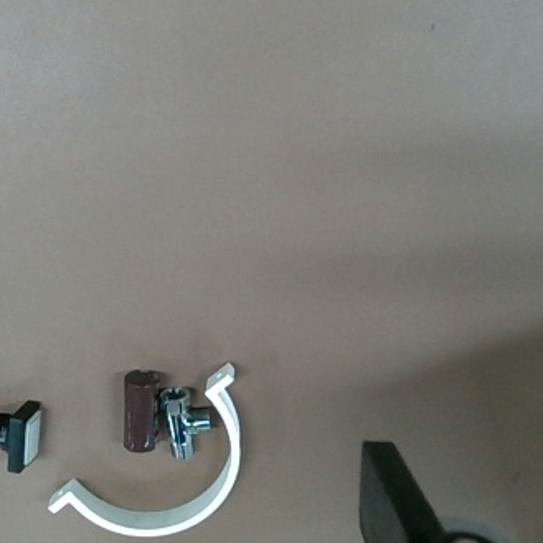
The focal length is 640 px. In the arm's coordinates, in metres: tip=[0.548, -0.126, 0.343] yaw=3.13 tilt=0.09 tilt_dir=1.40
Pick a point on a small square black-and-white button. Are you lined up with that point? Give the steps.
Small square black-and-white button: at (15, 434)
Where the gripper would land: (205, 235)
Gap right in the picture ~ -0.157 m
Gap up in the picture ~ -0.159 m
Picture right, in the arm's axes = (cos(yaw), sin(yaw)) = (cos(3.13), sin(3.13)) = (-1.000, 0.012)
Picture up, in the arm's axes = (-sin(yaw), cos(yaw)) = (-0.012, -1.000)
Move = gap right * picture right + gap up * picture up = -0.157 * (-1.000, 0.012) + (-0.159) * (-0.012, -1.000) = (0.159, 0.157) m
Target = tip + move = (0.548, -0.126) + (0.159, 0.157) = (0.707, 0.031) m
Distance to move = sqrt(0.159**2 + 0.157**2) = 0.223 m
Lined up (within 0.02 m)? 0.223 >= 0.02, so no
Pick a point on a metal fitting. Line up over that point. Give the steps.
Metal fitting: at (180, 423)
Where the gripper would land: (205, 235)
Gap right in the picture ~ -0.023 m
Gap up in the picture ~ -0.155 m
Picture right, in the arm's axes = (cos(yaw), sin(yaw)) = (cos(3.13), sin(3.13)) = (-1.000, 0.012)
Picture up, in the arm's axes = (-sin(yaw), cos(yaw)) = (-0.012, -1.000)
Move = gap right * picture right + gap up * picture up = -0.023 * (-1.000, 0.012) + (-0.155) * (-0.012, -1.000) = (0.025, 0.155) m
Target = tip + move = (0.548, -0.126) + (0.025, 0.155) = (0.573, 0.029) m
Distance to move = sqrt(0.025**2 + 0.155**2) = 0.157 m
Lined up before moving (within 0.02 m)? 0.157 >= 0.02, so no
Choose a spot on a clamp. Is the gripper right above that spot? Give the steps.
Clamp: at (169, 522)
Where the gripper would land: (205, 235)
Gap right in the picture ~ -0.036 m
Gap up in the picture ~ -0.249 m
Picture right, in the arm's axes = (cos(yaw), sin(yaw)) = (cos(3.13), sin(3.13)) = (-1.000, 0.012)
Picture up, in the arm's axes = (-sin(yaw), cos(yaw)) = (-0.012, -1.000)
Move = gap right * picture right + gap up * picture up = -0.036 * (-1.000, 0.012) + (-0.249) * (-0.012, -1.000) = (0.039, 0.249) m
Target = tip + move = (0.548, -0.126) + (0.039, 0.249) = (0.587, 0.123) m
Distance to move = sqrt(0.039**2 + 0.249**2) = 0.252 m
Lined up (within 0.02 m)? 0.252 >= 0.02, so no
